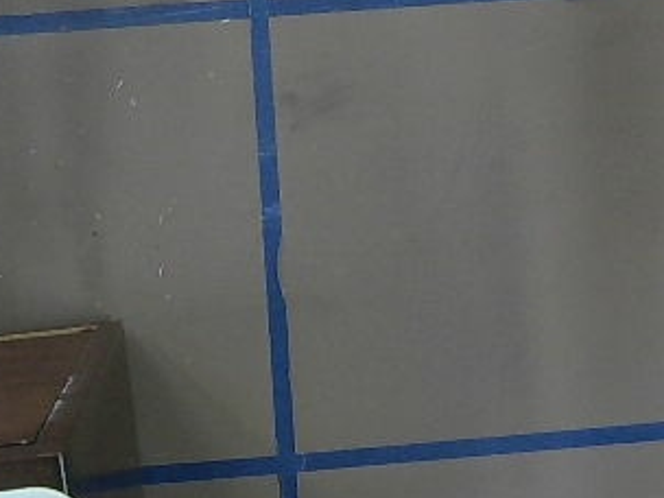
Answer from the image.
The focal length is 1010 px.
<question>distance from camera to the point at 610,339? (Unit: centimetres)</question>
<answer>55.6 cm.</answer>
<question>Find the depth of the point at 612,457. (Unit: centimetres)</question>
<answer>56.4 cm.</answer>
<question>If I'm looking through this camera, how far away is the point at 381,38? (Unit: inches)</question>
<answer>20.5 in.</answer>
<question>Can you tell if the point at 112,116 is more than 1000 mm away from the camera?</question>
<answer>No.</answer>
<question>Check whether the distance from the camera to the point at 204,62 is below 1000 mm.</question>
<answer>Yes.</answer>
